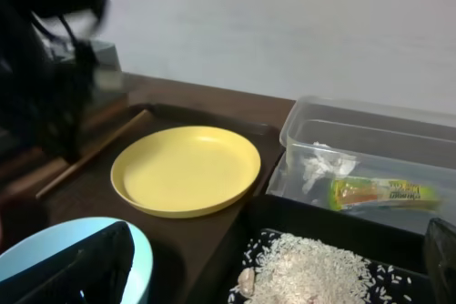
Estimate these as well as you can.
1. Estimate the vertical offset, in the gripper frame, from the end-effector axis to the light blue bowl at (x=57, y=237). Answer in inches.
down 4.1
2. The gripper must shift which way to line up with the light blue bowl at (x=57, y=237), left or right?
left
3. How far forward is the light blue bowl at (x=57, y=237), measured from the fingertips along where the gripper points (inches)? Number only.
4.5
